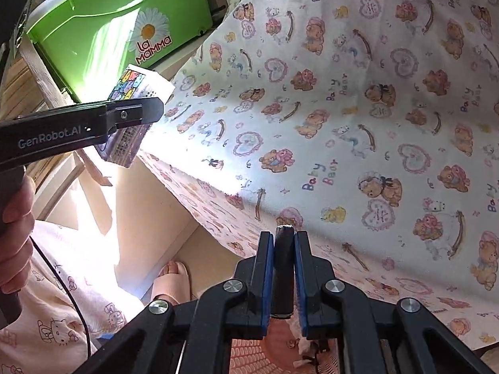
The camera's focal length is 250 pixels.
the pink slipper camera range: 0.55 m
